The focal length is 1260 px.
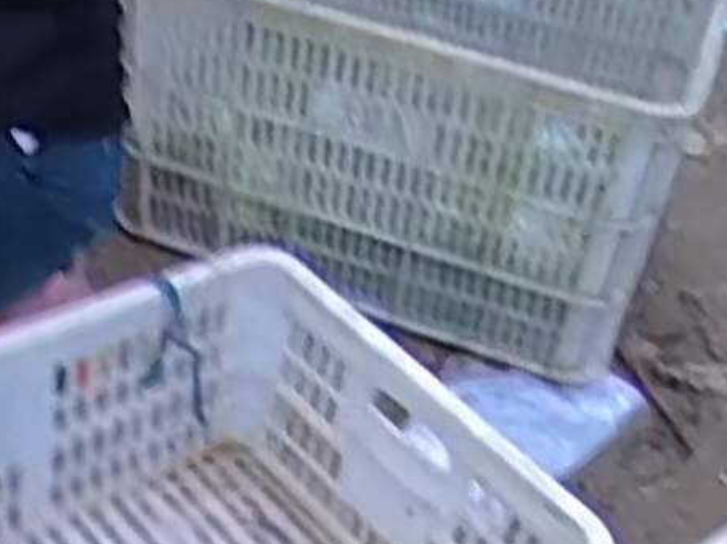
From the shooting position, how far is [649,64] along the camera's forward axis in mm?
1562

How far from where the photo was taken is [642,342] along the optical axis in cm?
143.4

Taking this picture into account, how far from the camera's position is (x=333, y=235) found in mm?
1380

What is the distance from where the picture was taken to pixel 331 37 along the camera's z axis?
1.254 metres

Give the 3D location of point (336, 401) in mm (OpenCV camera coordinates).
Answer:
(-24, 113, 1093)

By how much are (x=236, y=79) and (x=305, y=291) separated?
33.8 cm

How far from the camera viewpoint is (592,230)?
1276 mm

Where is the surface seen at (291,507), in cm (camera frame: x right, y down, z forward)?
(-6.6, 21.7, 115.6)

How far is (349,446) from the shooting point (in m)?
1.095

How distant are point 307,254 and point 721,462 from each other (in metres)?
0.489

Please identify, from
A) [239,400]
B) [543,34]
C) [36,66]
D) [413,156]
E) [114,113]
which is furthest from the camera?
[543,34]

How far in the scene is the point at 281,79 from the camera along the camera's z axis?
129.7cm

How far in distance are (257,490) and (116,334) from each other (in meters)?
0.236

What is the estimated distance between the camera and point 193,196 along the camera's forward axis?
4.643ft

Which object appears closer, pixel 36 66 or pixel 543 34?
pixel 36 66

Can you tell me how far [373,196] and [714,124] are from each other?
0.778m

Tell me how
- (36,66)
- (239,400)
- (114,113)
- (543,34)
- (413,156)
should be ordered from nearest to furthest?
(36,66) → (114,113) → (239,400) → (413,156) → (543,34)

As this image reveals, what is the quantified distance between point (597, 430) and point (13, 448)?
608mm

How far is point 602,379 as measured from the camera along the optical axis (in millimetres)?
1375

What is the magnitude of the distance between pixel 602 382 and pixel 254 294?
18.21 inches

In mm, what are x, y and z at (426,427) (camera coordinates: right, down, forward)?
(50, 126, 1018)

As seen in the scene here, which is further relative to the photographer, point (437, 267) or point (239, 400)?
point (437, 267)

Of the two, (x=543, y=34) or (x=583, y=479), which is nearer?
(x=583, y=479)
